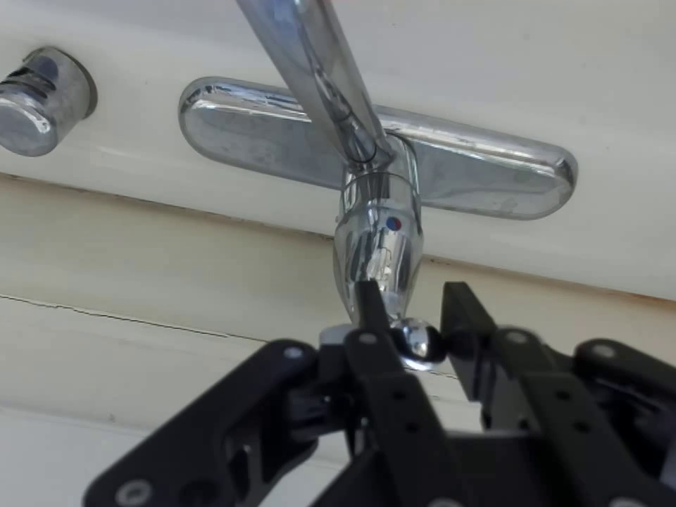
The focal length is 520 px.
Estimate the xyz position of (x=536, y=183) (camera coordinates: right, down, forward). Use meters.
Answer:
(0.131, -0.046, 0.347)

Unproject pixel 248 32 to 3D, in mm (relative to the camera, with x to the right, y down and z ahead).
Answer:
(-54, -132, 308)

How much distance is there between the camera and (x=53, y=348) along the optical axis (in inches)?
12.97

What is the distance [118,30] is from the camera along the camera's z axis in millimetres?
301

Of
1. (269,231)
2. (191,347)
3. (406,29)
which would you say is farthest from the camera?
(269,231)

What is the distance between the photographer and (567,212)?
1.228 feet

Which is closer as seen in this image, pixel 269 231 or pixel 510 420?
pixel 510 420

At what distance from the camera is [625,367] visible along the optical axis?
0.115 meters

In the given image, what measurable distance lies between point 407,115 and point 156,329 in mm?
221

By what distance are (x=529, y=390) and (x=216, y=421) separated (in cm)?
5.9

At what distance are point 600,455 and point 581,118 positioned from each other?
0.979 ft

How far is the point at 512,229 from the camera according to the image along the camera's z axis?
38.7cm

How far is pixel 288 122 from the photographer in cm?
32.3

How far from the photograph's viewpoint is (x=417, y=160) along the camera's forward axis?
0.332m

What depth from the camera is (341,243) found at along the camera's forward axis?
0.266m

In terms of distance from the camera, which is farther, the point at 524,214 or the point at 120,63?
the point at 524,214

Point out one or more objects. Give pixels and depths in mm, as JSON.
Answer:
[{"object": "chrome knob", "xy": [34, 101], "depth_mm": 278}, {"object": "tap", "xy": [383, 235], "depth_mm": 251}]

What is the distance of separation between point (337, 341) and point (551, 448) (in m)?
0.070
